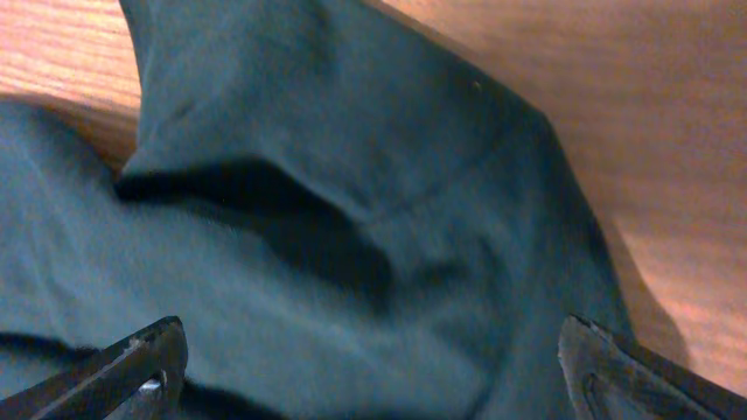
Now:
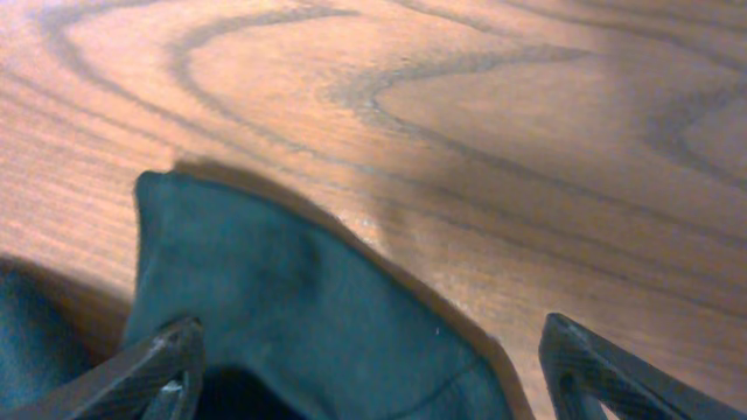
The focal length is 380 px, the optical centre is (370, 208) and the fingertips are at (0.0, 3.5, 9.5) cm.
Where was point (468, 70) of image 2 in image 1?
out of view
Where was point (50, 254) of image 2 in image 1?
[58, 82]
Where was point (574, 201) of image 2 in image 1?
out of view
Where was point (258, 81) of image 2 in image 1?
out of view
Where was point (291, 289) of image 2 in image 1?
[301, 63]
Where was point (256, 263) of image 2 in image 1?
[254, 28]
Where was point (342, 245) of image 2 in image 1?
[352, 2]
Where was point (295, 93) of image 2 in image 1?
out of view
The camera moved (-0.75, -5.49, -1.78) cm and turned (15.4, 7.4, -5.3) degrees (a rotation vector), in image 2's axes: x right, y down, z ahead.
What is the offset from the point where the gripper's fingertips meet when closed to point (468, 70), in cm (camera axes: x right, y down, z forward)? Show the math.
In image 1: out of view, so can't triangulate
Depth by eye ≈ 17.5 cm
Right of the camera = (x - centre x) · depth / focal length = (468 - 370) · 17.5 / 380 = 4.5 cm
Down from the camera = (y - centre y) · depth / focal length = (70 - 208) · 17.5 / 380 = -6.4 cm
From the fingertips = (right, down, depth) - fingertips = (4.5, -6.4, 17.5) - (0.0, 3.5, 9.5) = (4.5, -9.9, 8.0) cm
Between the fingers? no
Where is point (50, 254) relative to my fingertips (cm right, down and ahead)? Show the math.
In image 1: (58, 82)
Lens distortion: small
Without the rotation = (58, 82) rotated by (-15.4, -7.4, 5.3) degrees = (0, 149)
Parallax in y = 149 - 254 = -105 px
Pixels from centre = 149 - 208 = -59 px
Depth = (focal length · move down - pixels from centre · move ahead) / parallax = (380 · (-5.49) - (-59) · (-1.78)) / (-105) = (-2086.2 - 105.02) / (-105) = -2191.22 / (-105) = 20.9 cm
Right of the camera ≈ -17.8 cm
Down from the camera ≈ 2.6 cm
From the fingertips = (right, down, depth) - fingertips = (-17.8, 2.6, 20.9) - (0.0, 3.5, 9.5) = (-17.8, -0.9, 11.4) cm
Between the fingers? no
